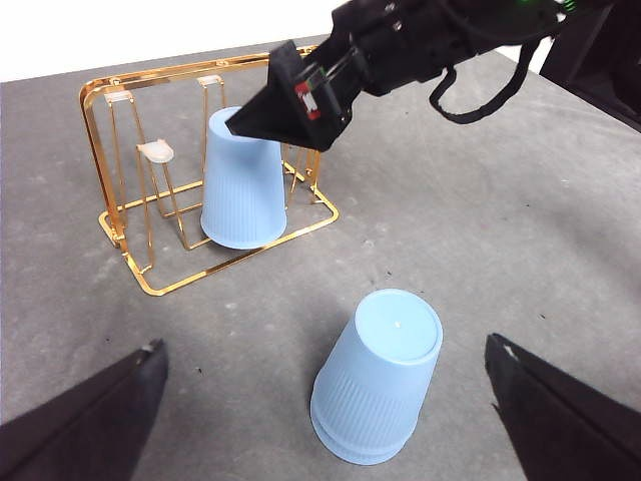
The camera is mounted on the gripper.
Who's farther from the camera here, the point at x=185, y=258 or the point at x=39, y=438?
the point at x=185, y=258

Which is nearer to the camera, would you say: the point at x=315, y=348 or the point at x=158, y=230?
the point at x=315, y=348

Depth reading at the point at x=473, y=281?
497 mm

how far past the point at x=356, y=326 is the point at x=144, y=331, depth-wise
112 mm

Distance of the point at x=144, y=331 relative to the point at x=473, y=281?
335 mm

